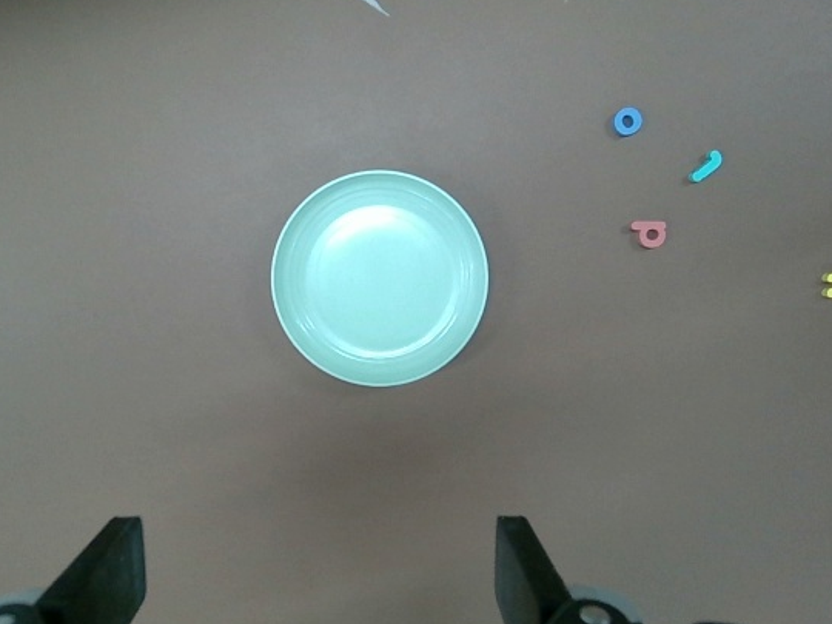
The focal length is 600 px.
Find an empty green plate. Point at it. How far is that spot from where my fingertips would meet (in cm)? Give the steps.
Where the fingertips would meet: pixel (321, 529), depth ~ 16.4 cm
Empty green plate: pixel (379, 276), depth ~ 56.2 cm
Ahead = object depth - fingertip depth = 56.2 - 16.4 = 39.8 cm
Right of the fingertips ~ 3.0 cm
Down from the fingertips ~ -8.8 cm
Straight-line distance = sqrt(ahead**2 + right**2 + down**2) = sqrt(39.8**2 + 3.0**2 + (-8.8)**2) = 40.9 cm
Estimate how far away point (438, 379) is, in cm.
57.8
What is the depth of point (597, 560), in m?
0.59
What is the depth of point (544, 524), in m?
0.59
